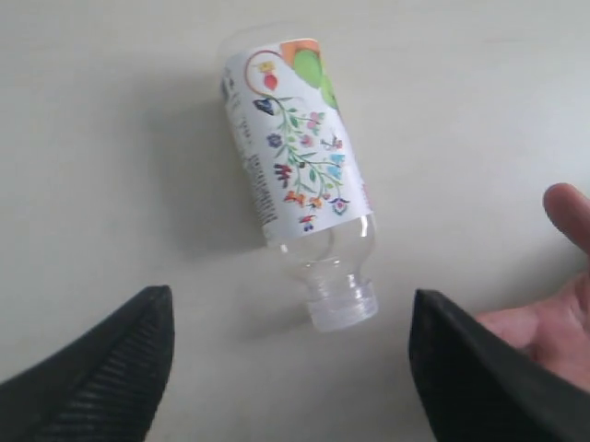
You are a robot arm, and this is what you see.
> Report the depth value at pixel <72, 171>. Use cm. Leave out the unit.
28.6
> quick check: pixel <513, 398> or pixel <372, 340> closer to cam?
pixel <513, 398>
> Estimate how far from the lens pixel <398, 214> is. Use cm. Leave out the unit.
32.7
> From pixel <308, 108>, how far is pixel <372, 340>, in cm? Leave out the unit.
16.1
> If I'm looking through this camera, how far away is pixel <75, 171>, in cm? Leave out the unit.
28.7
